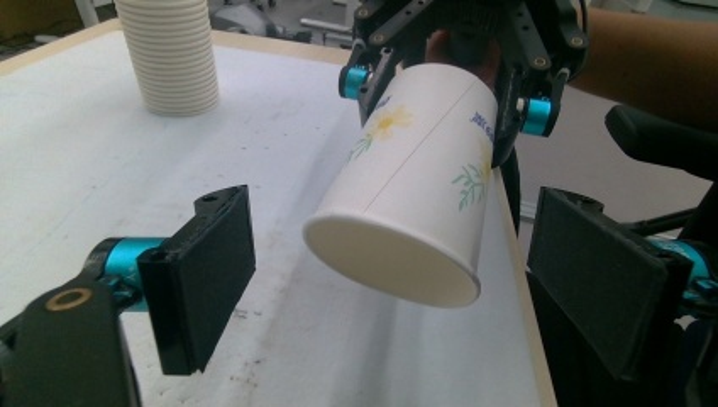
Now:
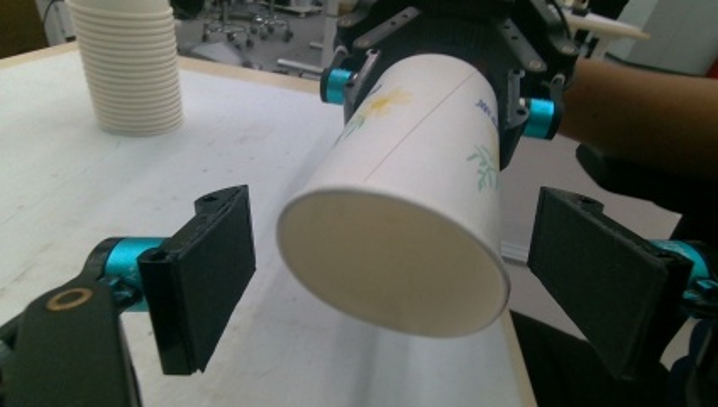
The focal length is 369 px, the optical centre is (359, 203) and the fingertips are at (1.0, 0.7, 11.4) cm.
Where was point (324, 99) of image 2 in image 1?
[342, 94]
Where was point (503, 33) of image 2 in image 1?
[515, 21]
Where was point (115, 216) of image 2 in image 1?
[172, 193]
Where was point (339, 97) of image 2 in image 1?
[355, 94]
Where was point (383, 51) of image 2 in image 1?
[396, 49]
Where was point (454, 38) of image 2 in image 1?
[470, 18]
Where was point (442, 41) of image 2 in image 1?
[458, 22]
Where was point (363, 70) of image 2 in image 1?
[376, 72]
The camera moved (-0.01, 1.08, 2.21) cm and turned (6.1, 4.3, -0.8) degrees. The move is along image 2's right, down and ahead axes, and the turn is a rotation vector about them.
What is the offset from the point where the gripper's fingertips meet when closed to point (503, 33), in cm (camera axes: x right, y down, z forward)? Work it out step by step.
Same point in image 1: (515, 21)
Lens distortion: small
With the camera's turn undone = (515, 21) rotated by (-6.1, -4.3, 0.8) degrees = (479, 74)
Shift in y = 74 - 33 = 41 px
Pixels from centre = 74 - 203 = -129 px
Depth = (focal length * move down - pixels from centre * move ahead) / shift = (369 * 1.08 - (-129) * 2.21) / 41 = (398.52 - (-285.09)) / 41 = 683.61 / 41 = 16.7 cm
Right of the camera = (x - centre x) * depth / focal length = (503 - 359) * 16.7 / 369 = 6.5 cm
Down from the camera = (y - centre y) * depth / focal length = (33 - 203) * 16.7 / 369 = -7.7 cm
Offset = (right, down, depth) - fingertips = (6.5, -7.7, 16.7) - (1.0, 0.7, 11.4) = (5.5, -8.4, 5.3) cm
If I closed now, would that point be between the fingertips? no
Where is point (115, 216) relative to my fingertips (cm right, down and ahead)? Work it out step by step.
Same point in image 1: (172, 193)
Lens distortion: small
With the camera's turn undone = (172, 193) rotated by (-6.1, -4.3, 0.8) degrees = (135, 230)
Shift in x = 135 - 115 = 20 px
Pixels from centre = 135 - 359 = -224 px
Depth = (focal length * move right - pixels from centre * move ahead) / shift = (369 * (-0.01) - (-224) * 2.21) / 20 = (-3.69 - (-495.04)) / 20 = 491.35 / 20 = 24.6 cm
Right of the camera = (x - centre x) * depth / focal length = (115 - 359) * 24.6 / 369 = -16.3 cm
Down from the camera = (y - centre y) * depth / focal length = (216 - 203) * 24.6 / 369 = 0.9 cm
Offset = (right, down, depth) - fingertips = (-16.3, 0.9, 24.6) - (1.0, 0.7, 11.4) = (-17.3, 0.2, 13.2) cm
If I closed now, would that point be between the fingertips? no
